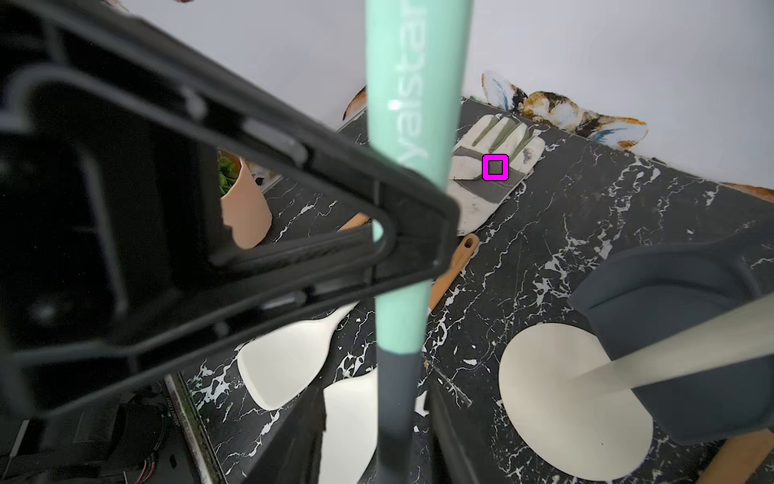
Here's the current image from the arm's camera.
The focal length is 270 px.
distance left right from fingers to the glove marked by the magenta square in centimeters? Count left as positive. -19.7
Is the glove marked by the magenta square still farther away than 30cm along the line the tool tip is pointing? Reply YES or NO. YES
